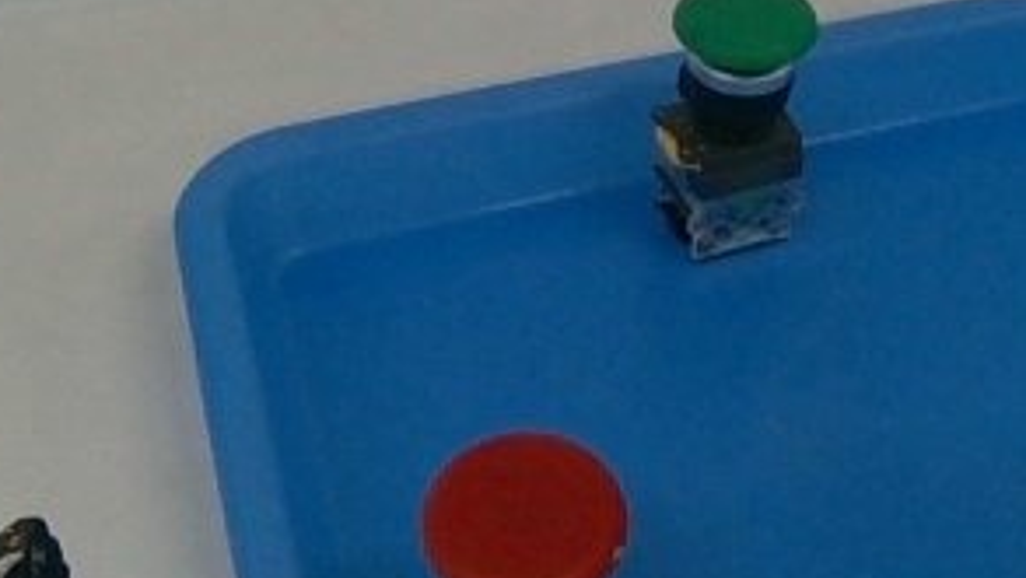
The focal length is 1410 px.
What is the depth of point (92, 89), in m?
0.482
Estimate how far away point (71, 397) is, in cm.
38.0
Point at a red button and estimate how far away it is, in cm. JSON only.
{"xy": [527, 523], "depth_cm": 26.0}
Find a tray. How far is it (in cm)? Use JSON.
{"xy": [940, 446], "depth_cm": 36.7}
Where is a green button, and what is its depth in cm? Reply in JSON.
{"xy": [744, 26], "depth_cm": 37.2}
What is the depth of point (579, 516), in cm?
26.0
